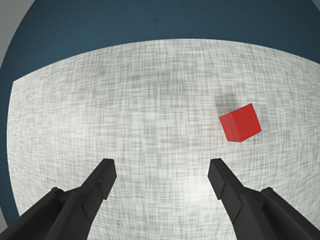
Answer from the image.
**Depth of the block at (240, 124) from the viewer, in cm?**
approx. 17.3 centimeters

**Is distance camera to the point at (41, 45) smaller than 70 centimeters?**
nope

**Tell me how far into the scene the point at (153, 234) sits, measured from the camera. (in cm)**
approx. 21.4 centimeters

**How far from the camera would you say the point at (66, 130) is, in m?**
approx. 0.256 meters

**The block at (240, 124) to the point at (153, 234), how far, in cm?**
approx. 26.0 centimeters

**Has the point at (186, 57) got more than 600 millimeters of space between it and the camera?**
nope

